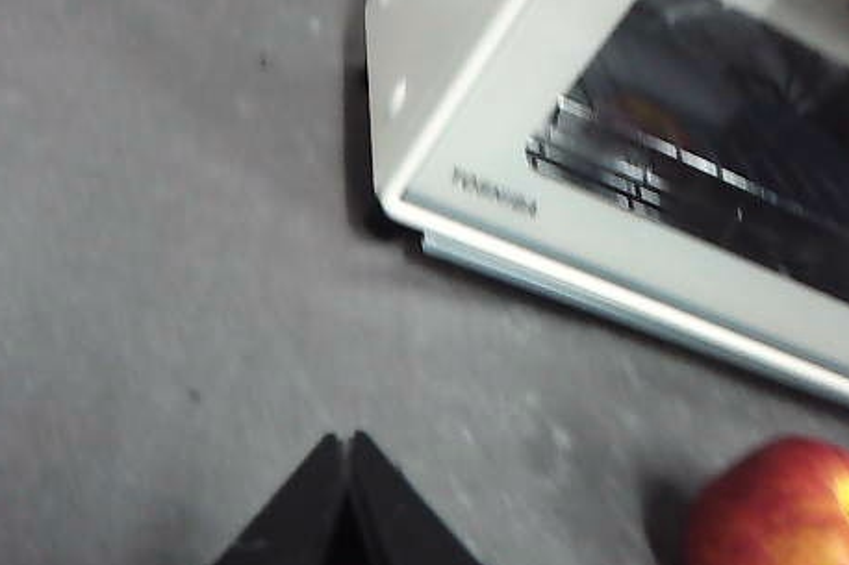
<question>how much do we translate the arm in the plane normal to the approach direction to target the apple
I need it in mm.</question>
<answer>right: 142 / down: 108</answer>
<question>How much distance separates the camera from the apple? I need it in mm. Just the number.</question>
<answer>264</answer>
